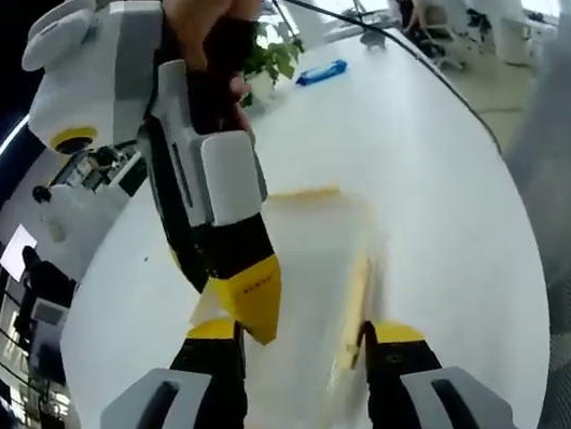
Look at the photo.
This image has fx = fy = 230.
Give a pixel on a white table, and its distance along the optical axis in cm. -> <426, 181>, 21.8cm
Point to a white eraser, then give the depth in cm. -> Not in this picture.
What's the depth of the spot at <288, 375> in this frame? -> 15.6cm.
